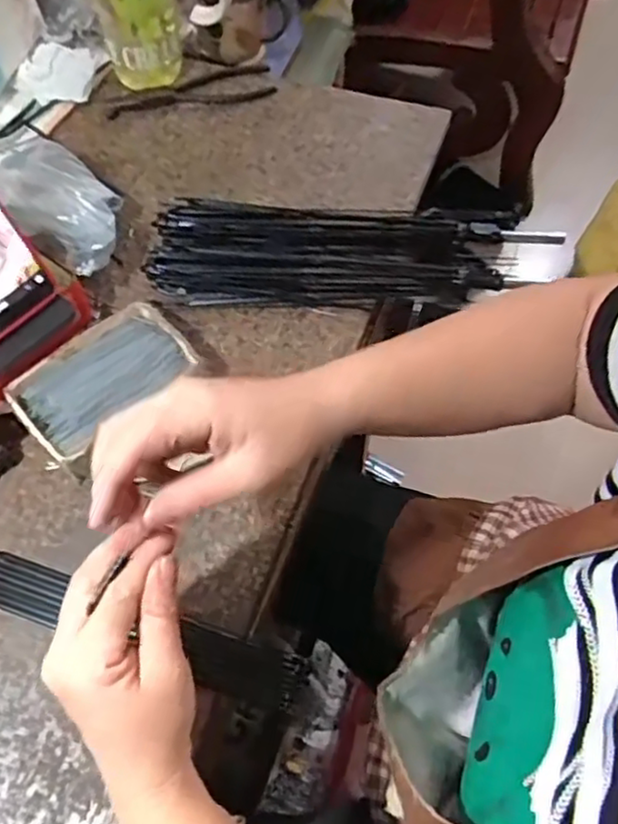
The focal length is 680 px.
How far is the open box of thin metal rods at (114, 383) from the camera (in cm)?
51.7
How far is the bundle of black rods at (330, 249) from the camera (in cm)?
57.8
